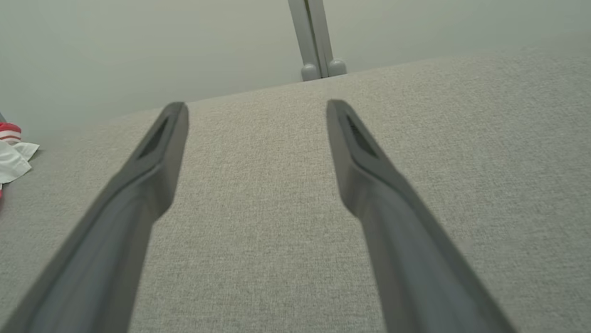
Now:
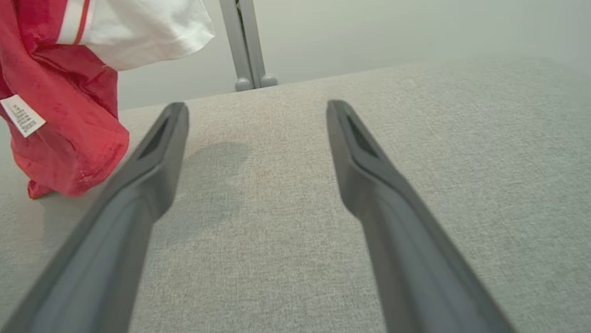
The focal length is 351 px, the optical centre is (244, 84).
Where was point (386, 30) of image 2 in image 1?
[471, 6]
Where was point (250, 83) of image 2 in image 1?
[317, 69]
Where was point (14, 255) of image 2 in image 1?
hidden
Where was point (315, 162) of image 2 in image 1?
[412, 162]
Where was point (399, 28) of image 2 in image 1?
[486, 4]
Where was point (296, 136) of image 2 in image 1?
[386, 132]
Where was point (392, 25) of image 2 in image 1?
[478, 0]
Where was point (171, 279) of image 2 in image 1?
[267, 286]
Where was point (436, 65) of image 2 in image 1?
[544, 47]
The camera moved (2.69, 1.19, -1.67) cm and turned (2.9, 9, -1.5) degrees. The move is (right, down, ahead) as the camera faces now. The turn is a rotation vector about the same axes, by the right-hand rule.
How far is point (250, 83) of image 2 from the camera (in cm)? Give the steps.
Match in image 1: (317, 69)
Lens distortion: small
With the camera's turn undone = (317, 69) rotated by (-2.9, -9, 1.5) degrees = (261, 88)
Shift in x = 261 − 250 = 11 px
Pixels from centre = 261 − 244 = 17 px
Depth = (focal length × move right − pixels from centre × move ahead) / shift = (351 × 2.69 − 17 × (-1.67)) / 11 = (944.19 − (-28.39)) / 11 = 972.58 / 11 = 88.4 cm
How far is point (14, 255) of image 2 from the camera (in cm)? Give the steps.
Match in image 1: hidden, so can't triangulate
Estimated depth ≈ 30.0 cm
